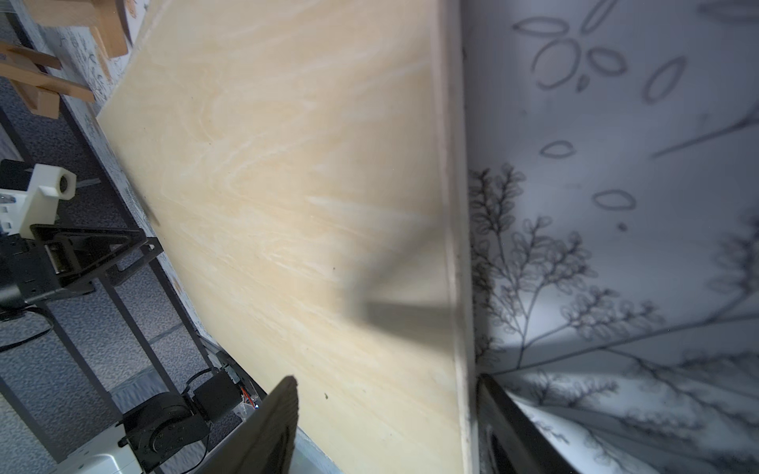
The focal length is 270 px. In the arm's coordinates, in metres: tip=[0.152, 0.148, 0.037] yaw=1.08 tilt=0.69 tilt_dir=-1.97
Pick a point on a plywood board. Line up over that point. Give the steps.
Plywood board: pixel (280, 117)
Going straight down, the gripper lands at: (407, 362)
Gap right in the image ≈ -0.053 m
Gap up in the image ≈ 0.080 m
Image right, in the arm's axes = (cos(yaw), sin(yaw)) = (cos(1.08), sin(1.08)) = (0.471, 0.882)
Image up, in the arm's axes = (-sin(yaw), cos(yaw)) = (-0.882, 0.471)
Move = gap right × image right + gap up × image up = -0.053 × (0.471, 0.882) + 0.080 × (-0.882, 0.471) = (-0.096, -0.009) m
New position = tip + move = (0.152, 0.148) + (-0.096, -0.009) = (0.056, 0.139) m
Distance to move = √((-0.096)² + (-0.009)²) = 0.096 m
Lined up already (within 0.02 m)? 0.096 ≥ 0.02, so no
